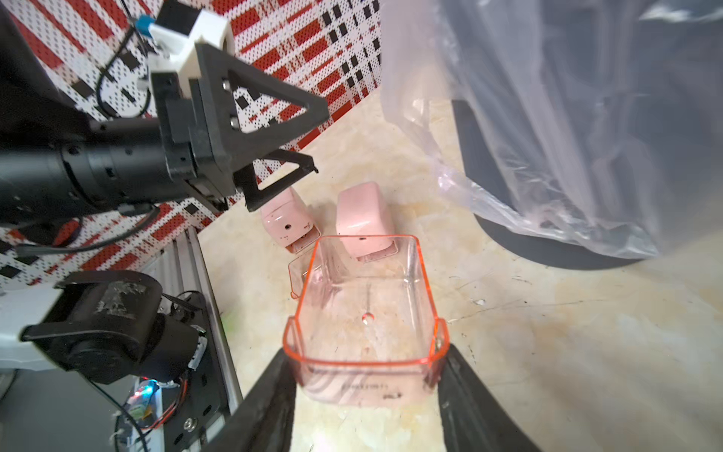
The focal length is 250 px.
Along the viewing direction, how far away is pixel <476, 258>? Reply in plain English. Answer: The z-distance from the camera to pixel <476, 258> is 0.281 m.
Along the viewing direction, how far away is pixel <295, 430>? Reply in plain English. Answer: The z-distance from the camera to pixel <295, 430> is 0.243 m.
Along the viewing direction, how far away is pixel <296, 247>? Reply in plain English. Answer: The z-distance from the camera to pixel <296, 247> is 0.394 m.
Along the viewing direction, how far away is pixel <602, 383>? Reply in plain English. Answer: The z-distance from the camera to pixel <602, 383> is 0.187 m.
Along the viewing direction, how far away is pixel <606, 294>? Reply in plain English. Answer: The z-distance from the camera to pixel <606, 294> is 0.219 m.
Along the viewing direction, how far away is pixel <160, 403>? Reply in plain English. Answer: The z-distance from the camera to pixel <160, 403> is 0.307 m.
